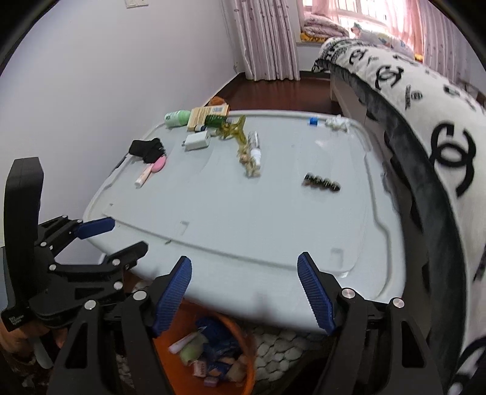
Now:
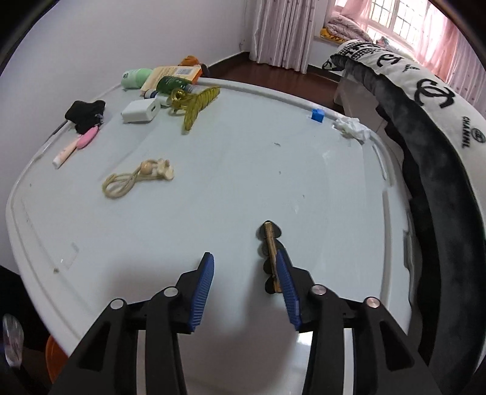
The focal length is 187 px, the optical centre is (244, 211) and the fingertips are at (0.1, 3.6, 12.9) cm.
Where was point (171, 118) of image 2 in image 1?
[222, 142]
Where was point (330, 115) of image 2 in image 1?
[322, 118]
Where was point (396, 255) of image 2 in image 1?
[377, 189]
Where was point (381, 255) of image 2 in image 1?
[368, 191]
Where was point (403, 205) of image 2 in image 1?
[379, 160]
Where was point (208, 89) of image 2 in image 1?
[240, 118]
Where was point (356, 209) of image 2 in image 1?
[346, 170]
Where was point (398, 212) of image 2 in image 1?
[375, 165]
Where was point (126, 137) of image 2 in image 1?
[192, 159]
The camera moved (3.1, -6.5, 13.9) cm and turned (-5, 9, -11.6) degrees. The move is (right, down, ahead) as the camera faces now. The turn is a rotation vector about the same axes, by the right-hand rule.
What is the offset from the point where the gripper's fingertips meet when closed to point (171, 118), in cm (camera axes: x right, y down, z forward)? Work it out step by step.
Match in image 1: (222, 142)
Lens distortion: too large to triangulate
Estimated depth ≈ 23.2 cm
Right of the camera ≈ -10.6 cm
Down from the camera ≈ -13.5 cm
From the fingertips = (right, down, depth) - fingertips = (-10.6, -13.5, 23.2) - (0.1, 3.6, 12.9) = (-10.7, -17.1, 10.3) cm
Between the fingers? no
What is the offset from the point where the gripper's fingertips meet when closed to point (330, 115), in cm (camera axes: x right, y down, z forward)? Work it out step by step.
Match in image 1: (322, 118)
Lens distortion: too large to triangulate
Estimated depth ≈ 25.1 cm
Right of the camera ≈ 14.0 cm
Down from the camera ≈ -15.5 cm
From the fingertips = (right, down, depth) - fingertips = (14.0, -15.5, 25.1) - (0.1, 3.6, 12.9) = (13.9, -19.1, 12.2) cm
Between the fingers? no
